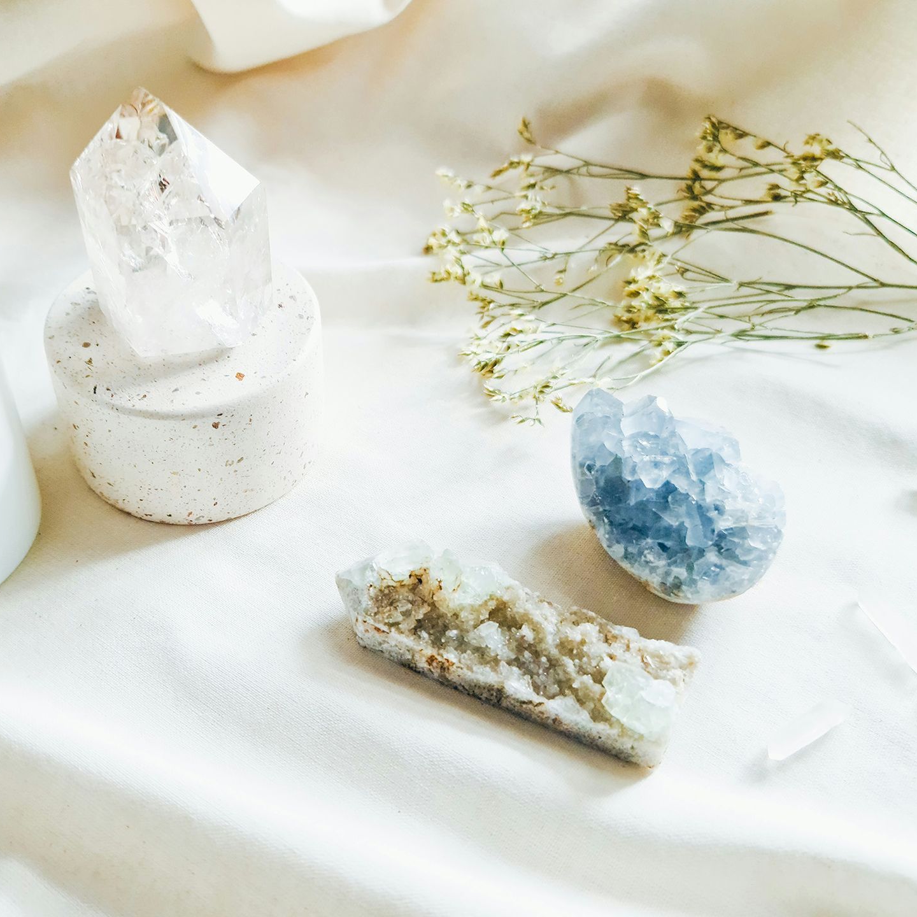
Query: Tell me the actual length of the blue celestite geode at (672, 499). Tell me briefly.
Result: Roughly 0.066 m at its longest.
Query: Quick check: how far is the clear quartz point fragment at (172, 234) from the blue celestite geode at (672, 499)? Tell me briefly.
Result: Best guess: 0.153 m.
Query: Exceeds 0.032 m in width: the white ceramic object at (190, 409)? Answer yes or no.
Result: yes
